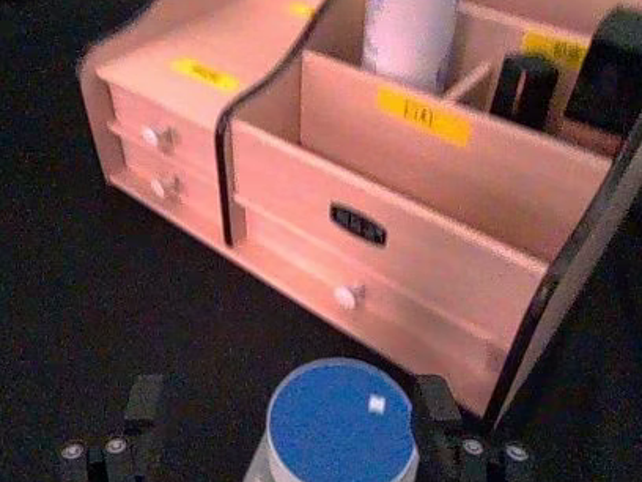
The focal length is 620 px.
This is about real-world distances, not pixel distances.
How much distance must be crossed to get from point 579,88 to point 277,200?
14.4 centimetres

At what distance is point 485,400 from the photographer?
0.291 metres

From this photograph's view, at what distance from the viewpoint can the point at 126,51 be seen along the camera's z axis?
36.0cm

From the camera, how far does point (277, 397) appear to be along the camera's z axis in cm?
23.5

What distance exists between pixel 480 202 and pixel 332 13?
0.128 meters

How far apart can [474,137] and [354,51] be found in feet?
0.377

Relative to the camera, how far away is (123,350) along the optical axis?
1.020 feet

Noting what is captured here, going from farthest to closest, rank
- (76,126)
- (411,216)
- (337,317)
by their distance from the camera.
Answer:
(76,126) > (337,317) > (411,216)

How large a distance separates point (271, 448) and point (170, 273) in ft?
0.506

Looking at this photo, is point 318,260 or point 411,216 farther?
point 318,260

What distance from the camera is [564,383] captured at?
12.11 inches

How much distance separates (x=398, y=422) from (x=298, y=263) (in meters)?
0.130

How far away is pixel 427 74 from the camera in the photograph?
31.1 cm

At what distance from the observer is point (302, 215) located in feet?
0.997

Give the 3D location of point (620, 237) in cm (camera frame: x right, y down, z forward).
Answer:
(17.4, -0.3, 37.9)

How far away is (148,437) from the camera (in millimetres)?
141

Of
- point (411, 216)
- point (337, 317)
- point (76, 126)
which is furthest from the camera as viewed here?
point (76, 126)

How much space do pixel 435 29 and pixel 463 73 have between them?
5.2 centimetres

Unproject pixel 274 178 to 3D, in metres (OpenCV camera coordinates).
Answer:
(-0.023, -0.031, 0.302)

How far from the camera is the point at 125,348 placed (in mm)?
312

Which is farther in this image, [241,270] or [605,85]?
[241,270]

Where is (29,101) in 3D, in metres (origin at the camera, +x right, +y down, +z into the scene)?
(-0.235, -0.112, 0.472)

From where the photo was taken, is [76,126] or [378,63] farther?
[76,126]
